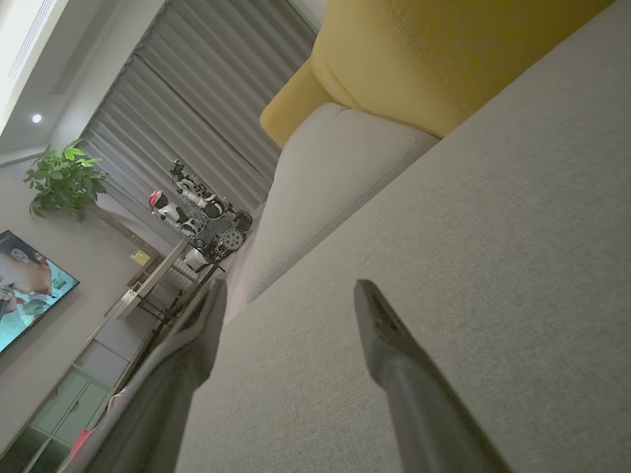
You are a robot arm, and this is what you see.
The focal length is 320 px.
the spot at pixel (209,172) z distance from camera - 150in.
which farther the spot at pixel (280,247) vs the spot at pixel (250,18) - The spot at pixel (250,18).
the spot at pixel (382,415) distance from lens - 8in.
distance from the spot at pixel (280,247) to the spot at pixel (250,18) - 132in.
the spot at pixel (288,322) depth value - 15in.
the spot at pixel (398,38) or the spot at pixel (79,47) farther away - The spot at pixel (79,47).
